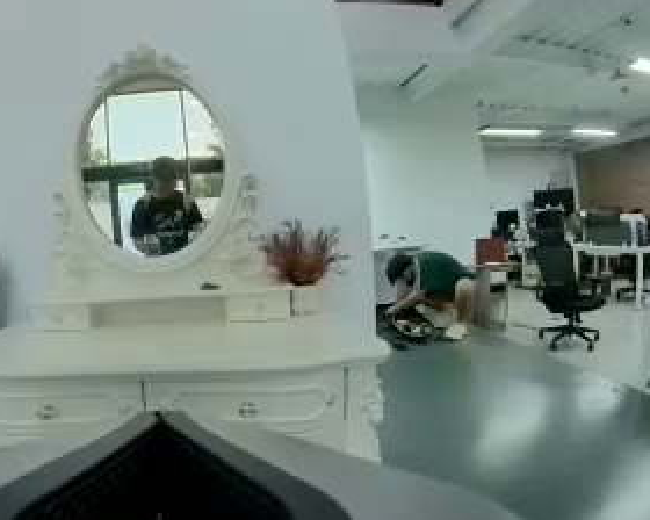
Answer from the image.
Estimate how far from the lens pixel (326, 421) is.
About 70.9 centimeters
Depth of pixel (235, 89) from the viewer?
About 101.8 centimeters
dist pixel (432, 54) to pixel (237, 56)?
About 267.0 centimeters
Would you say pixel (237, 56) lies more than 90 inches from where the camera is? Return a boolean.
False
